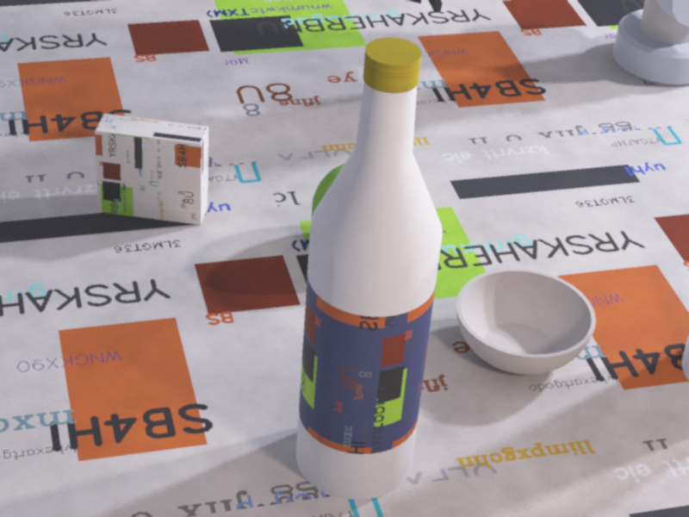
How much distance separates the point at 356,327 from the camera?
2.768ft

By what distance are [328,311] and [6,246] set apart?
0.36 m

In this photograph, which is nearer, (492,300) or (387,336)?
(387,336)

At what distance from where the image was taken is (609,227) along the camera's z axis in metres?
1.18

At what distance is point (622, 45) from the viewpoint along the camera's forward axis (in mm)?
1378

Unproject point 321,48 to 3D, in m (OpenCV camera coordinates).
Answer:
(-0.022, -0.198, 1.384)

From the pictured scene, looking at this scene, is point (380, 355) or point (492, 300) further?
point (492, 300)

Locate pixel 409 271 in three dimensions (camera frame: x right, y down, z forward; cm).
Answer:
(3.6, 0.7, 82.4)

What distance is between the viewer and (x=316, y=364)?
2.882ft

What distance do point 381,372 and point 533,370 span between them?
0.581ft

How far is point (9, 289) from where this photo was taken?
1.07m

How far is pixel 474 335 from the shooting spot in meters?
1.01

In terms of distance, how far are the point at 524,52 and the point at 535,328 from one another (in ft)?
1.37

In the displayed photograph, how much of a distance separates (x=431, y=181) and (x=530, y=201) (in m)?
0.08

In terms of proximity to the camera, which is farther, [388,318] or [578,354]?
[578,354]

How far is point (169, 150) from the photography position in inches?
43.70

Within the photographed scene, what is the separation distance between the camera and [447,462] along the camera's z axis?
0.96 metres
